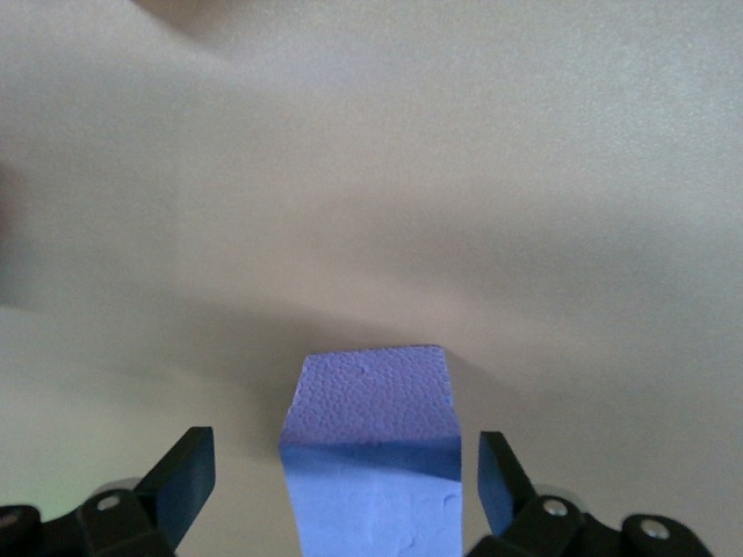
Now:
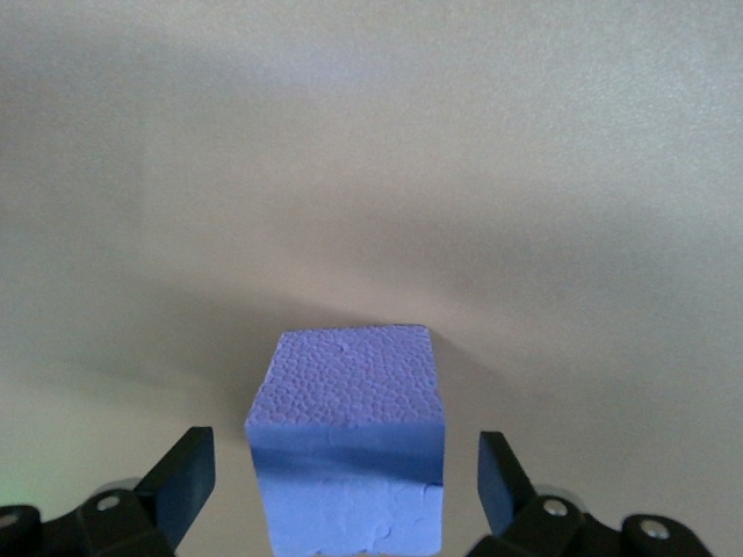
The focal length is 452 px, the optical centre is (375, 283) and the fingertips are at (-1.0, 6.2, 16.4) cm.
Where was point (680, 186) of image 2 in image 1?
[681, 187]
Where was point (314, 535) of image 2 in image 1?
[342, 545]
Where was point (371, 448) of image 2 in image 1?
[394, 464]
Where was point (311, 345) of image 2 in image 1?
[334, 367]
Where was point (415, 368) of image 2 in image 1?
[432, 387]
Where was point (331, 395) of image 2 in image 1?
[355, 414]
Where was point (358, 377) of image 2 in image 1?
[379, 397]
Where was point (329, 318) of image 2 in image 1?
[350, 340]
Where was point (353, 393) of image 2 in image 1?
[375, 413]
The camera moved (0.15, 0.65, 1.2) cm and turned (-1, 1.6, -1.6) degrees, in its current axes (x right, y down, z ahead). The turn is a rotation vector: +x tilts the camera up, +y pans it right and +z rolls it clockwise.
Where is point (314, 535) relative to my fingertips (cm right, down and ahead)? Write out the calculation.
Match in image 1: (342, 545)
Lens distortion: small
Without the rotation = (342, 545) rotated by (1, -1.6, 1.6) degrees = (323, 534)
Shift in x = 323 - 314 = 9 px, too small to triangulate
Estimated depth ~ 14.9 cm
Right of the camera = (x - centre x) * depth / focal length = (314 - 375) * 14.9 / 452 = -2.0 cm
Down from the camera = (y - centre y) * depth / focal length = (535 - 283) * 14.9 / 452 = 8.3 cm
Offset = (right, down, depth) - fingertips = (-2.0, 8.3, 14.9) - (-1.0, 6.2, 16.4) = (-1.0, 2.1, -1.5) cm
Would the fingertips close on that exact spot? no
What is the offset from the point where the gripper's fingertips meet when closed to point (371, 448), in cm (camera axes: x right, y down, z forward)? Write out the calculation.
Match in image 1: (394, 464)
Lens distortion: small
Without the rotation = (394, 464) rotated by (1, -1.6, 1.6) degrees = (376, 455)
Shift in y = 455 - 448 = 7 px, too small to triangulate
Estimated depth ~ 13.4 cm
Right of the camera = (x - centre x) * depth / focal length = (371 - 375) * 13.4 / 452 = -0.1 cm
Down from the camera = (y - centre y) * depth / focal length = (448 - 283) * 13.4 / 452 = 4.9 cm
Offset = (right, down, depth) - fingertips = (-0.1, 4.9, 13.4) - (-1.0, 6.2, 16.4) = (0.9, -1.3, -3.0) cm
Would the fingertips close on that exact spot? maybe
